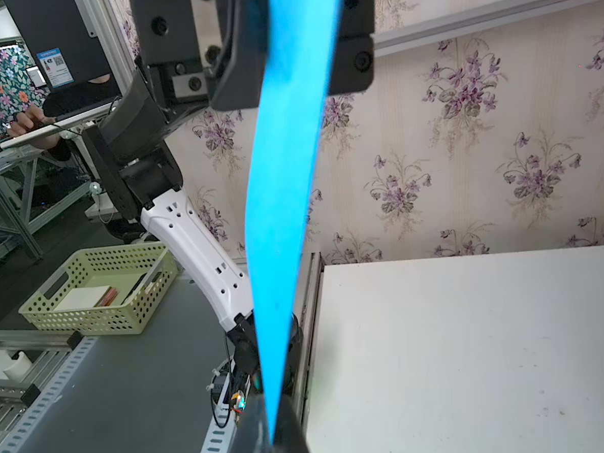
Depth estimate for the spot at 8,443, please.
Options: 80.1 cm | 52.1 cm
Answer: 52.1 cm
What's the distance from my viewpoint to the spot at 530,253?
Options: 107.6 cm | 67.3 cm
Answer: 67.3 cm
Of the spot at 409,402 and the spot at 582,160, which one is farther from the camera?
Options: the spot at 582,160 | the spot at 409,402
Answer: the spot at 582,160
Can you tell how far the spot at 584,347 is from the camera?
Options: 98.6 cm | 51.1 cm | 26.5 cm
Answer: 51.1 cm
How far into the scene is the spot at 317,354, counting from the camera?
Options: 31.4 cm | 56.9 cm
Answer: 56.9 cm
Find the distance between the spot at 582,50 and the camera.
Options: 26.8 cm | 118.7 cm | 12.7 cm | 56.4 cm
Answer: 56.4 cm
